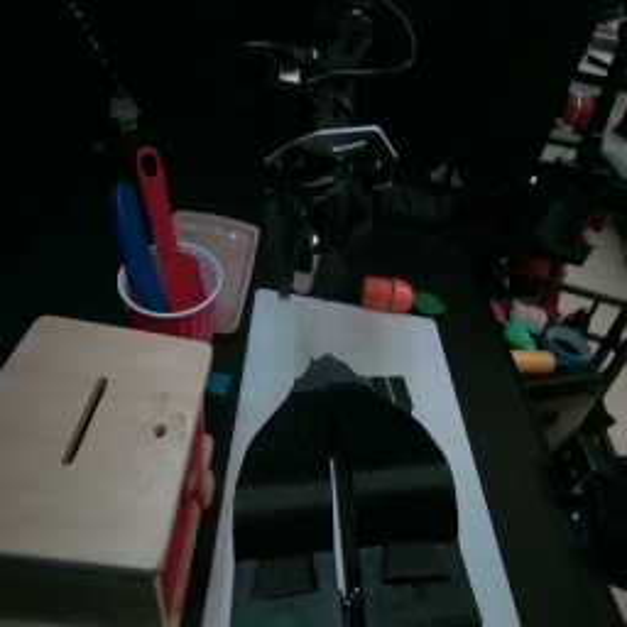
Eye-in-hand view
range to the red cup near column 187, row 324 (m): 0.42
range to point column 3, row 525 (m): 0.26
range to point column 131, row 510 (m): 0.27
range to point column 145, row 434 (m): 0.31
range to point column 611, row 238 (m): 3.33
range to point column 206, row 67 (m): 1.02
